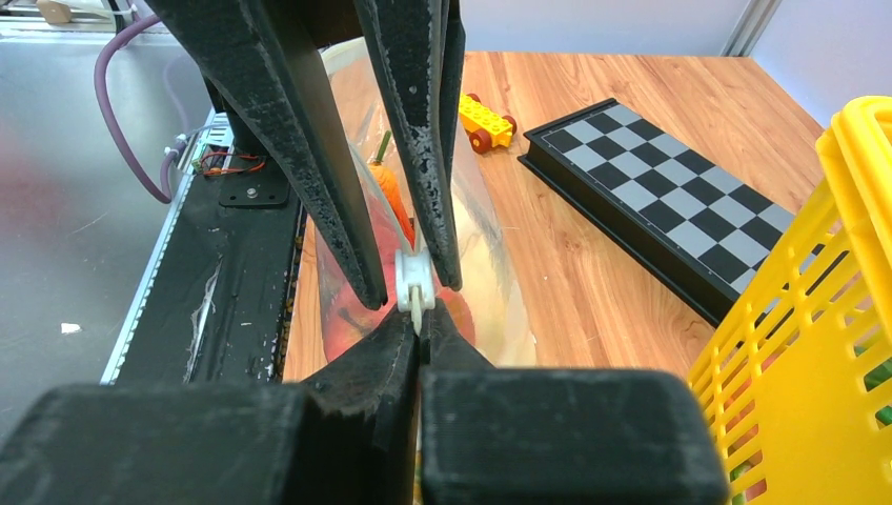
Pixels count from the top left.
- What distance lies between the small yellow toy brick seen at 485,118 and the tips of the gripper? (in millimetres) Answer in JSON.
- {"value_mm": 449}
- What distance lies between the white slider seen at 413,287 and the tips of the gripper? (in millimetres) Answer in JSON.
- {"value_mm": 24}
